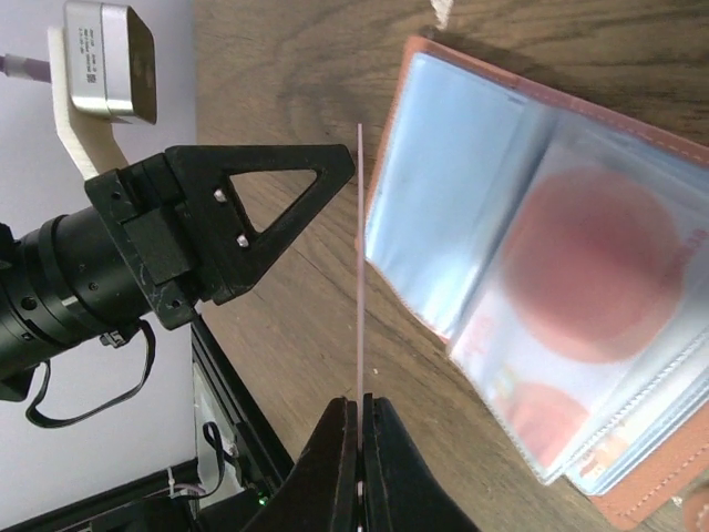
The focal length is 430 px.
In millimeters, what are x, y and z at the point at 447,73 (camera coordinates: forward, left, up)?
(154, -34, 69)

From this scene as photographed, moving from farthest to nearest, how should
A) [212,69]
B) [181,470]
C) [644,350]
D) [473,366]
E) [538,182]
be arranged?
[181,470]
[212,69]
[473,366]
[538,182]
[644,350]

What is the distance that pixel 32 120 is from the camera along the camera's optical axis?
436 millimetres

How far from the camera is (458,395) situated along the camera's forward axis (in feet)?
0.615

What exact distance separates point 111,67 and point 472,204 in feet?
0.488

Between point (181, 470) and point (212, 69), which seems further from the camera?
point (181, 470)

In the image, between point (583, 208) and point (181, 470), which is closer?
point (583, 208)

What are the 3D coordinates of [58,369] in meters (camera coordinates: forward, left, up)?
(0.548, 0.377, -0.133)

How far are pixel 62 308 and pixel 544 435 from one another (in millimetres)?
190

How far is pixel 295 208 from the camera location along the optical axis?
0.646ft

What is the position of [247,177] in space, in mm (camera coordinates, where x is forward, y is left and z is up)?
(359, 87, 73)

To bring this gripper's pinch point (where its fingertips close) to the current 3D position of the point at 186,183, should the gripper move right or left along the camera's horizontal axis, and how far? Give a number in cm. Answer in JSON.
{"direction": "left", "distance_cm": 6.9}

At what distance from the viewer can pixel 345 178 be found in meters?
0.205

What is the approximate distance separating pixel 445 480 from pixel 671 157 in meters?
0.163

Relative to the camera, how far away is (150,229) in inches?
6.43

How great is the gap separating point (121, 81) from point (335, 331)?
0.173 meters

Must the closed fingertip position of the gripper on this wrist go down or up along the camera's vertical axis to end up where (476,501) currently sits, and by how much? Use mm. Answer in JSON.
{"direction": "down", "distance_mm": 68}

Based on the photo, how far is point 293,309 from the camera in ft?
1.043

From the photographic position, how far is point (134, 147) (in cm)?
48.8

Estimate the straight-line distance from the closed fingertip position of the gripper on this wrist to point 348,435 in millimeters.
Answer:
20

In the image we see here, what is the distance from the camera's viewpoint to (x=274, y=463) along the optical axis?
15.94 inches

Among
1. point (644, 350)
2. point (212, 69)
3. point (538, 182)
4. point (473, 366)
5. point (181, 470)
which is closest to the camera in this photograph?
point (644, 350)

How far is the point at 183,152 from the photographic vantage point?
173 mm

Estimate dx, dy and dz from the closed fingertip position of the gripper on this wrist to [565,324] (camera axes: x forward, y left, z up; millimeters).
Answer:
(31, -61, 17)

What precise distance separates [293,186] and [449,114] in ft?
0.508

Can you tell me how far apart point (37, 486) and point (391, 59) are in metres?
0.733

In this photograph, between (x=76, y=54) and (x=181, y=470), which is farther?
(x=181, y=470)
